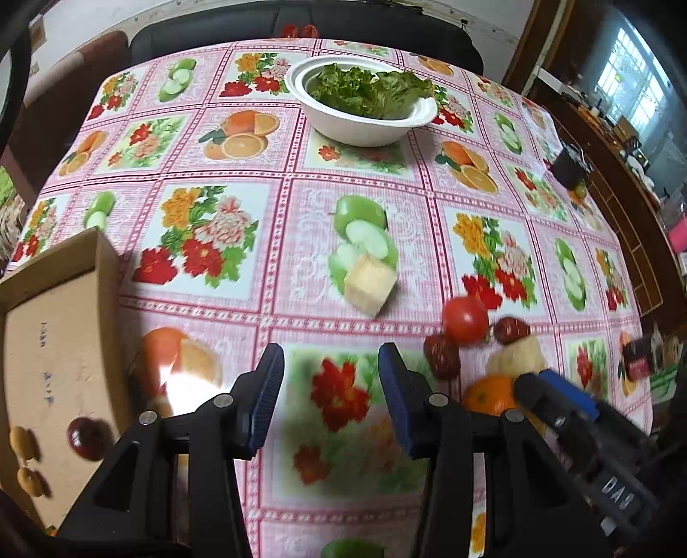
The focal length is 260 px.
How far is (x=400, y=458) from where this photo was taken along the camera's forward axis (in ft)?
0.418

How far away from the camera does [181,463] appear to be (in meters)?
0.111

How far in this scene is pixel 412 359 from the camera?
15.5 cm

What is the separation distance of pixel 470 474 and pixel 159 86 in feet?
1.509

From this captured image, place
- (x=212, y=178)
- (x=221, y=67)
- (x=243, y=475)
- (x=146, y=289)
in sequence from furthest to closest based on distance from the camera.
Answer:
(x=221, y=67)
(x=212, y=178)
(x=146, y=289)
(x=243, y=475)

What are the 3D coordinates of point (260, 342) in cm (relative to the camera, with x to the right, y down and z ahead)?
(-4.1, 3.6, 15.1)

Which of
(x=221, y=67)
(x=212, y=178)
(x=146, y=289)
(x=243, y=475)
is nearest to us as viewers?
(x=243, y=475)

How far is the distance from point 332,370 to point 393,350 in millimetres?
50

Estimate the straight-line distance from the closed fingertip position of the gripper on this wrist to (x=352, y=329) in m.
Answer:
0.033

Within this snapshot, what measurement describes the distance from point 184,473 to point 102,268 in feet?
0.449

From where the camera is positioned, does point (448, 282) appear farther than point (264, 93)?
No

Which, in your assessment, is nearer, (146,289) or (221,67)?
(146,289)

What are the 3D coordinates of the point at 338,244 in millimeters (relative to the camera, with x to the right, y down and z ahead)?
(6, -26, 185)

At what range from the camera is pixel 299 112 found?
0.250 m

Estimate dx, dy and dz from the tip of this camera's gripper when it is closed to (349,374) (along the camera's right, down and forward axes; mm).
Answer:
(11, 19, 18)

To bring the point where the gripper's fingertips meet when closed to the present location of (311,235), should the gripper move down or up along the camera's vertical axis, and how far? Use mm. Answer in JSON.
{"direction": "up", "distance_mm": 67}

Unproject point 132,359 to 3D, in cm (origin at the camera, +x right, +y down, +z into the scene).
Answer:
(-12.9, 5.1, 13.3)

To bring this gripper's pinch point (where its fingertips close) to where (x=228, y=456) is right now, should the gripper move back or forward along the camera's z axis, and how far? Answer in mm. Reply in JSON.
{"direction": "back", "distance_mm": 74}

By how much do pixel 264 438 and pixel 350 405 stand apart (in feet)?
0.247

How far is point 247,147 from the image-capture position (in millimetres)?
219

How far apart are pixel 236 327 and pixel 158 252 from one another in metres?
0.088

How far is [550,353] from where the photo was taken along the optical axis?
0.163 m

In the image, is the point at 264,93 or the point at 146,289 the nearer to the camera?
the point at 146,289

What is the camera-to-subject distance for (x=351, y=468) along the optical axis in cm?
12.3

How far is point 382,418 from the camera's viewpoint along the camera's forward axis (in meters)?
0.138

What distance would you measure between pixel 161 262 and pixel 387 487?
0.695ft

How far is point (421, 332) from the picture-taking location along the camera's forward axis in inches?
6.44
